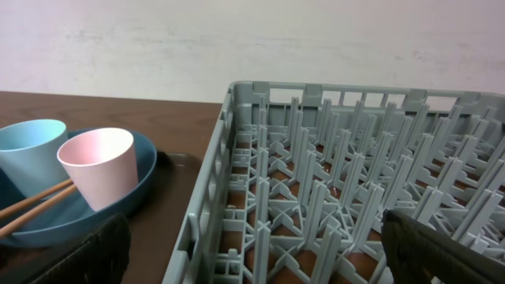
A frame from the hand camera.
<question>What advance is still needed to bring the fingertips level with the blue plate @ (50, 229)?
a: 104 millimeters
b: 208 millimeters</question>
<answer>a</answer>
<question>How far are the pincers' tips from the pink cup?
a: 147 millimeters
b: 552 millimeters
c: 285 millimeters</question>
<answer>c</answer>
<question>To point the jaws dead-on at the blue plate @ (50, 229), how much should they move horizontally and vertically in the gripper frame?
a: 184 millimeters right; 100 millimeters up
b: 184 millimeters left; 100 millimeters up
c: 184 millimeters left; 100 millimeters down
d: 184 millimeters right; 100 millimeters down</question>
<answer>c</answer>
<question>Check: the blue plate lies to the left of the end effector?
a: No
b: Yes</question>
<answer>b</answer>
